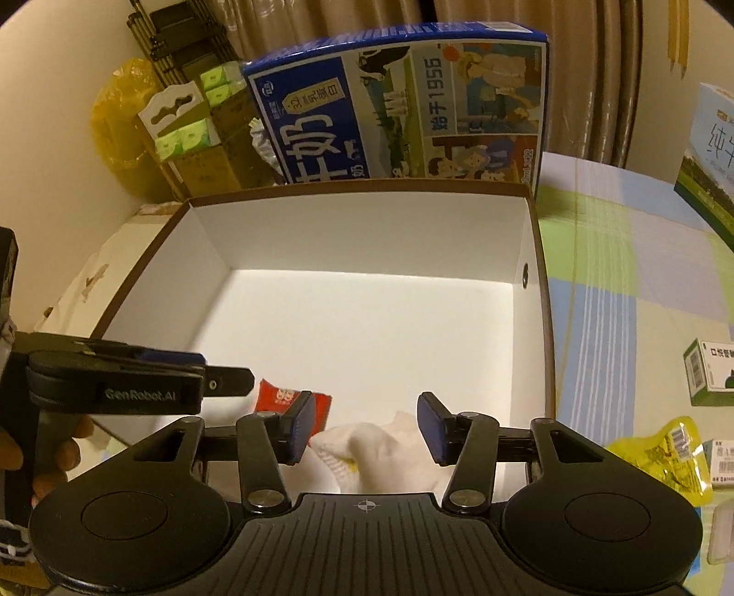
What's the range from the camera to pixel (532,372)?
0.187 m.
Tell me the distance from the viewpoint to pixel (158,152).
0.939 m.
What distance separates pixel (241,443) from pixel (136,273)?
0.286 m.
How distant is pixel (397,570) from pixel (595,125)?
1.489 m.
What is the distance between the camera and pixel (595,125)?
0.955 m.
Work out how far pixel (397,570) is from the camera's viewpoint.
0.040 m.
What's the z-distance of pixel (241,443) from the camera?
0.077 m.
camera distance: pixel (136,273) less than pixel (471,46)? True or false?
False.
